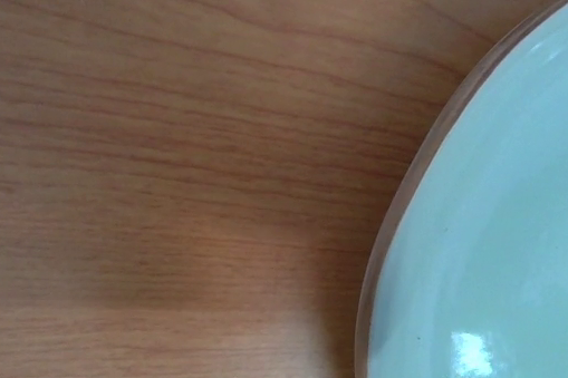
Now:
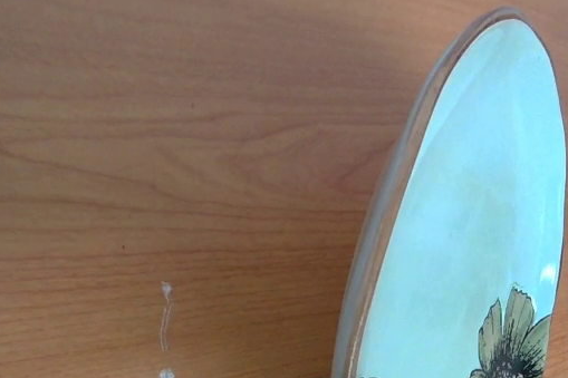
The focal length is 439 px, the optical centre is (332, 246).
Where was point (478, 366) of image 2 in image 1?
moved
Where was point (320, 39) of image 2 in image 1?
out of view
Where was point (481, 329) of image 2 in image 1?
moved
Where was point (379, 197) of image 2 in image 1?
moved
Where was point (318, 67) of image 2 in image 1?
out of view
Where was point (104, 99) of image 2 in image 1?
out of view
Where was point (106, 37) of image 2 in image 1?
out of view
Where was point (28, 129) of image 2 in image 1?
out of view
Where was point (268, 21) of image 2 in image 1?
out of view
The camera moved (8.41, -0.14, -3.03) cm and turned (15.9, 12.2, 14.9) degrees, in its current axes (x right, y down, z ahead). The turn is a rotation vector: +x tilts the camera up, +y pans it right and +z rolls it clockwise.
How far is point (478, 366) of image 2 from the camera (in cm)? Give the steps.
In image 1: it moved, so can't triangulate
Depth by eye: about 16.1 cm
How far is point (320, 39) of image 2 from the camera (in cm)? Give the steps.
In image 1: out of view, so can't triangulate
Depth by eye: about 22.1 cm
